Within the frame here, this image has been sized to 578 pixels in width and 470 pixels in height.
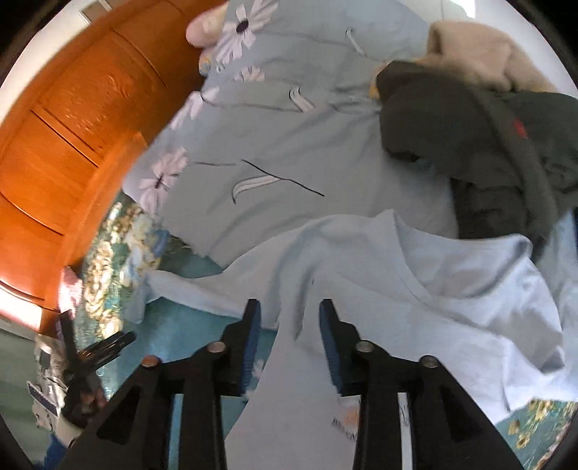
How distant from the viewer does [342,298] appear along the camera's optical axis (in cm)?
20.1

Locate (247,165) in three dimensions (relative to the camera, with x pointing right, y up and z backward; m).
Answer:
(-0.058, 0.117, -0.298)

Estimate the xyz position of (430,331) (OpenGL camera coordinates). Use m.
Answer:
(0.129, -0.076, -0.161)

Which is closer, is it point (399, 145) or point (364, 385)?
point (364, 385)

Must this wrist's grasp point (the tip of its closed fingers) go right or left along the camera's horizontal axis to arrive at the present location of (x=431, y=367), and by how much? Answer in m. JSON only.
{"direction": "right", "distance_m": 0.051}

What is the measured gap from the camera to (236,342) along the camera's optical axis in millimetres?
82

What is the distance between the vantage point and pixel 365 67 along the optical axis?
31.7 centimetres

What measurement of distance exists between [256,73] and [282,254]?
1.365 feet

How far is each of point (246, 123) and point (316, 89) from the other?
0.147 meters

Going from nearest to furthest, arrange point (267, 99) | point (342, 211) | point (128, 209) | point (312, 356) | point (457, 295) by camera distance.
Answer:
point (457, 295) → point (312, 356) → point (342, 211) → point (267, 99) → point (128, 209)

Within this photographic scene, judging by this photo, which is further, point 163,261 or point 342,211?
point 163,261

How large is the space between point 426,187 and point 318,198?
134mm

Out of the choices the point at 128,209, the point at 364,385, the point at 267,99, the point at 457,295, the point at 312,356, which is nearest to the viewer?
the point at 364,385

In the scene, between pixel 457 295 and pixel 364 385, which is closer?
pixel 364 385

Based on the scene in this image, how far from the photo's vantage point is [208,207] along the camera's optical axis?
11.52 inches

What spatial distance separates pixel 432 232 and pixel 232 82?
49.4 cm

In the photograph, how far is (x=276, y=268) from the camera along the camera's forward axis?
0.764 ft

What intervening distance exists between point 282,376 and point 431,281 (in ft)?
0.601

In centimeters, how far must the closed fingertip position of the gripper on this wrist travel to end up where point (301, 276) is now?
9.5

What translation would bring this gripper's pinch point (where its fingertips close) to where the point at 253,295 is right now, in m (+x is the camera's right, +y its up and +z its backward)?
(-0.039, -0.015, -0.107)

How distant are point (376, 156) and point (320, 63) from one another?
278 mm

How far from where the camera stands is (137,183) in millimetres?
386

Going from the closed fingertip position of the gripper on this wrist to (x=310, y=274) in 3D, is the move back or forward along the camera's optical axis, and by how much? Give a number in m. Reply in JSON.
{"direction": "forward", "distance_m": 0.093}

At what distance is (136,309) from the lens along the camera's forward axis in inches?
11.56

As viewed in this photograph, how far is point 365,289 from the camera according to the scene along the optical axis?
0.649ft

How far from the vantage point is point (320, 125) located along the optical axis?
29.3 cm

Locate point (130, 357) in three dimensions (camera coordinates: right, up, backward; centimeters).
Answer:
(-32.0, -22.1, -32.3)
